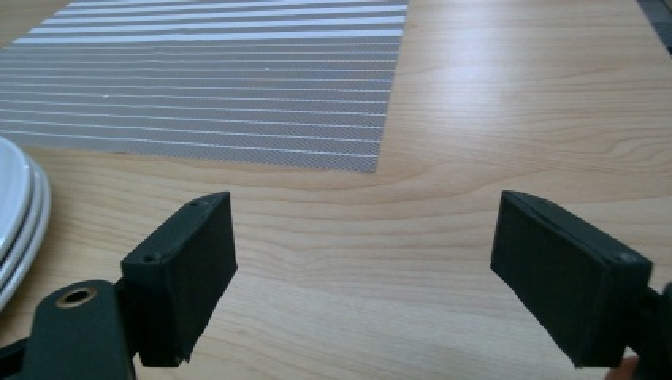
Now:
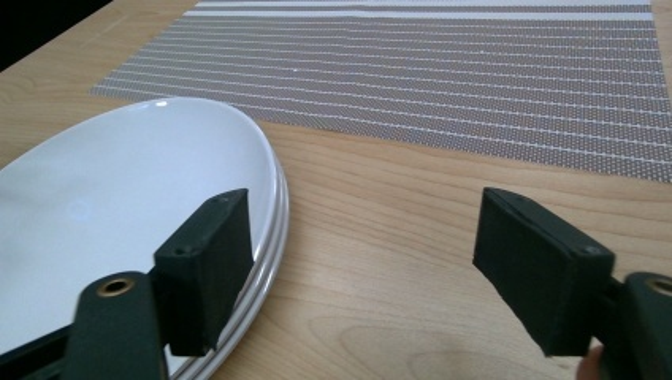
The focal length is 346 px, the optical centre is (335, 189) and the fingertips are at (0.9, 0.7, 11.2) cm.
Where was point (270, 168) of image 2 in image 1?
[18, 185]
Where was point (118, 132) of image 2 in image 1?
out of view
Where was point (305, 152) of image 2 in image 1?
[91, 173]
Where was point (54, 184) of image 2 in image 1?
out of view
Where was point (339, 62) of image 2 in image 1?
[147, 85]
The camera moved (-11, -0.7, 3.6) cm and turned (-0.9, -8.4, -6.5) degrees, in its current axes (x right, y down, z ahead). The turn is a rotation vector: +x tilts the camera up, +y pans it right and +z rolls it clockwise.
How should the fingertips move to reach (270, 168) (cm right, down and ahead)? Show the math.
Same point in image 1: (18, 185)
Lens distortion: small
Corrected for the turn = (18, 185) rotated by (0.9, 8.4, 6.5) degrees = (103, 151)
Parallax in x = 103 - 270 = -167 px
Pixels from centre = 103 - 335 = -232 px
Depth = (focal length * move right - pixels from centre * move ahead) / parallax = (346 * (-11) - (-232) * 3.6) / (-167) = (-3806 - (-835.2)) / (-167) = -2970.8 / (-167) = 17.8 cm
Right of the camera = (x - centre x) * depth / focal length = (270 - 335) * 17.8 / 346 = -3.3 cm
Down from the camera = (y - centre y) * depth / focal length = (168 - 189) * 17.8 / 346 = -1.1 cm
Offset = (right, down, depth) - fingertips = (-3.3, -1.1, 17.8) - (0.9, 0.7, 11.2) = (-4.2, -1.8, 6.6) cm
Between the fingers? no
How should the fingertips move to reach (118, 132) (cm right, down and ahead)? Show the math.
Same point in image 1: out of view, so can't triangulate
Estimated depth ~ 24.1 cm
Right of the camera ~ -15.3 cm
Down from the camera ~ -4.0 cm
Offset = (right, down, depth) - fingertips = (-15.3, -4.0, 24.1) - (0.9, 0.7, 11.2) = (-16.2, -4.7, 12.9) cm
Between the fingers? no
